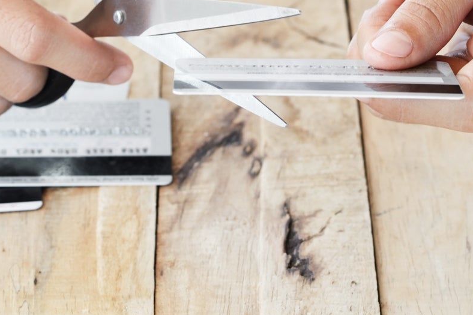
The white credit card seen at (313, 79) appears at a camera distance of 32 centimeters.
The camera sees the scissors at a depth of 36 centimeters.
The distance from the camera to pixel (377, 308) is 35 centimeters.
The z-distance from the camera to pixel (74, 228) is 37 centimeters.
